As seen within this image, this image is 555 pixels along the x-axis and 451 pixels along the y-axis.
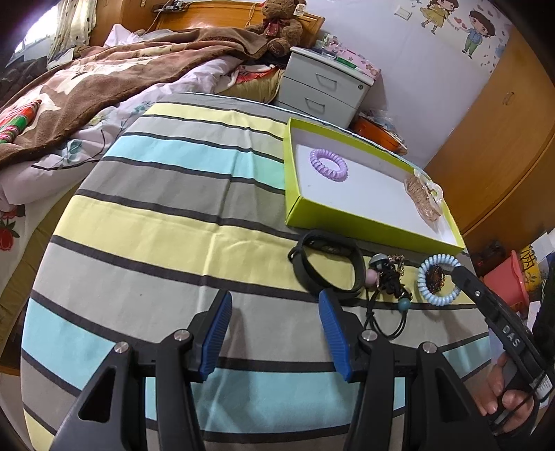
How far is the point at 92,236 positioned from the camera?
0.123m

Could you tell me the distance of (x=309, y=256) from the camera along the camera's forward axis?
17.3 cm

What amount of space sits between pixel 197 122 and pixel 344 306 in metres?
0.267

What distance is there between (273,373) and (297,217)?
11.9cm

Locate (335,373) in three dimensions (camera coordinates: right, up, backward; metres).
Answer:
(0.044, -0.096, -0.126)

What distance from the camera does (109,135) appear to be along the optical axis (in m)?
0.294

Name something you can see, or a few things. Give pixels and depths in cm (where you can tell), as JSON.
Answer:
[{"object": "tie", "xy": [438, 279]}, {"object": "striped counter", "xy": [173, 226], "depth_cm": 15.1}]

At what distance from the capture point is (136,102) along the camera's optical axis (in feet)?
1.080

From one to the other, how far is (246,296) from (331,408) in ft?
0.337

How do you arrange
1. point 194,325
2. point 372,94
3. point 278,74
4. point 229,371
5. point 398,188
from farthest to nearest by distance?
point 372,94, point 278,74, point 398,188, point 229,371, point 194,325

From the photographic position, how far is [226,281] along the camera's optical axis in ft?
0.463

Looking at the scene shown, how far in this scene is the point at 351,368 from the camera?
0.064 m

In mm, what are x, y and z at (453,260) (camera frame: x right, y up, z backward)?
(179, -21, -156)

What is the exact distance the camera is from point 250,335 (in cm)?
12.7

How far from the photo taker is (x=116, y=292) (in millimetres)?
111

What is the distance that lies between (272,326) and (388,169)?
0.972 ft

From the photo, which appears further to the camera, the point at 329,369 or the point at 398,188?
the point at 398,188

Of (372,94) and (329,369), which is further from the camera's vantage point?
(372,94)
